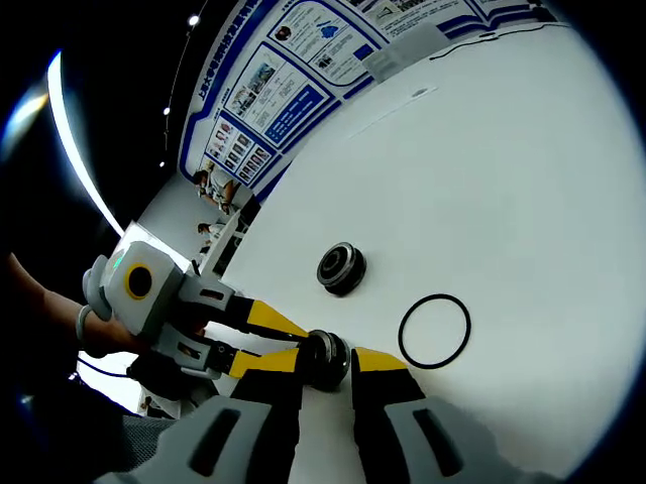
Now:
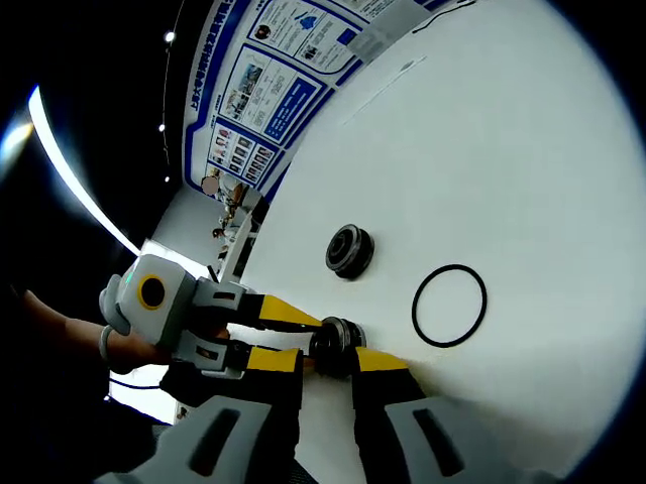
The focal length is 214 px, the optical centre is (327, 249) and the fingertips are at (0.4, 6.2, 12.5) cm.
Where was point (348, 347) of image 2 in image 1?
[334, 360]
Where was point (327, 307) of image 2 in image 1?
[314, 319]
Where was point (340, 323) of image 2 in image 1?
[327, 336]
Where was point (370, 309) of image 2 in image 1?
[358, 326]
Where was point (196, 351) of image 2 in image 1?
[177, 347]
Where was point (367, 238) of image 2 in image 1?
[361, 258]
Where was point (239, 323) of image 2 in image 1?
[223, 323]
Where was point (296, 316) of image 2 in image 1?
[284, 324]
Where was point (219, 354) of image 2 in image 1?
[202, 353]
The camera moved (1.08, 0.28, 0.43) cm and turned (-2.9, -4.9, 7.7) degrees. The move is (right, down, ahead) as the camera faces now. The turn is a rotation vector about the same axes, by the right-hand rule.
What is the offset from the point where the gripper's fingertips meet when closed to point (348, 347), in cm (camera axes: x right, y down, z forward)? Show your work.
Match in image 1: (334, 360)
Lens distortion: small
With the camera's turn undone = (334, 360) rotated by (2.9, 4.9, -7.7) degrees = (366, 344)
Parallax in x = 366 - 348 = 18 px
Pixels from centre = 366 - 327 = 39 px
Depth = (focal length * move right - pixels from centre * move ahead) / parallax = (214 * 1.08 - 39 * 0.43) / 18 = (231.12 - 16.77) / 18 = 214.35 / 18 = 11.9 cm
Right of the camera ~ 1.3 cm
Down from the camera ~ 5.9 cm
From the fingertips = (right, down, depth) - fingertips = (1.3, 5.9, 11.9) - (0.4, 6.2, 12.5) = (0.9, -0.3, -0.6) cm
Between the fingers? yes
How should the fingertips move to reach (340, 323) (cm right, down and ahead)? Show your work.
Match in image 1: (327, 336)
Lens distortion: small
With the camera's turn undone = (327, 336) rotated by (2.9, 4.9, -7.7) degrees = (356, 322)
Parallax in x = 356 - 340 = 16 px
Pixels from centre = 356 - 327 = 29 px
Depth = (focal length * move right - pixels from centre * move ahead) / parallax = (214 * 1.08 - 29 * 0.43) / 16 = (231.12 - 12.47) / 16 = 218.65 / 16 = 13.7 cm
Right of the camera ~ 0.9 cm
Down from the camera ~ 4.9 cm
From the fingertips = (right, down, depth) - fingertips = (0.9, 4.9, 13.7) - (0.4, 6.2, 12.5) = (0.5, -1.3, 1.2) cm
Between the fingers? maybe
